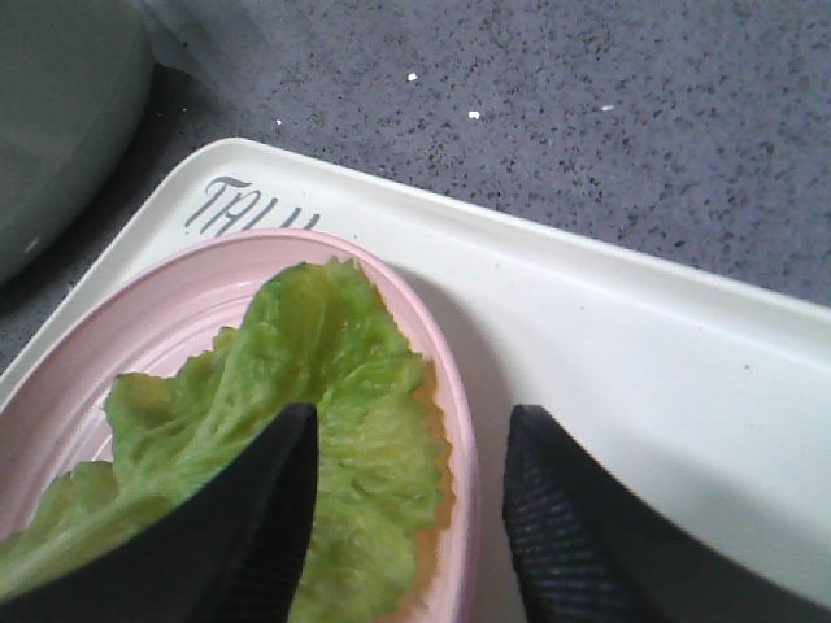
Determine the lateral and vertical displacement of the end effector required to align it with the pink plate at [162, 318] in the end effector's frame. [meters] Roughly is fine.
0.10 metres left, 0.03 metres down.
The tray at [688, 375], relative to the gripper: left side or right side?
Right.
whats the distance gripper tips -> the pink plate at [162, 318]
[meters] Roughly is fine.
0.17 metres.
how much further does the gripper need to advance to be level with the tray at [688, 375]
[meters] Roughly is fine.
0.03 metres.
